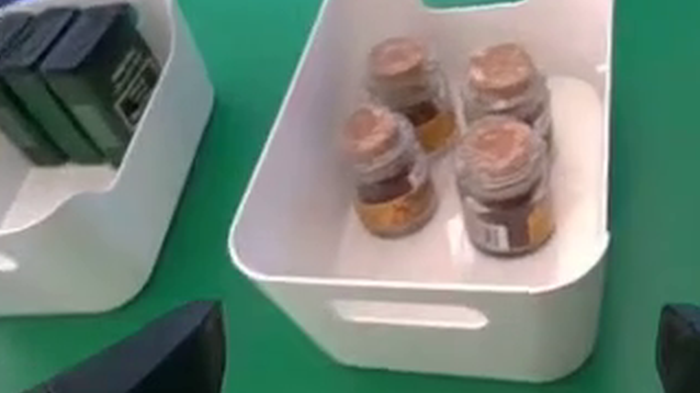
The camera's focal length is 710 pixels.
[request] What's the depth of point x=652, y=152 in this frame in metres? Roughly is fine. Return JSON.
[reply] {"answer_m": 0.34}
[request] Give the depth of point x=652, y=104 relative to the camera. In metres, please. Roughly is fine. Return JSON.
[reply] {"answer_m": 0.36}
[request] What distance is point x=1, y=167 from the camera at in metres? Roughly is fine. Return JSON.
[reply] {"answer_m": 0.47}
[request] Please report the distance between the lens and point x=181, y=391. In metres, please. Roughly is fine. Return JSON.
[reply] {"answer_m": 0.09}
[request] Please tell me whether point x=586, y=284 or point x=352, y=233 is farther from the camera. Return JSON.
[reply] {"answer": "point x=352, y=233"}
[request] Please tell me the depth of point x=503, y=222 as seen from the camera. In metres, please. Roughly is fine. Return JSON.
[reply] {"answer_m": 0.30}
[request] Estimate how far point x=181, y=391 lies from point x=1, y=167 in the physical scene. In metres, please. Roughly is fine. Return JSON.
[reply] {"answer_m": 0.44}
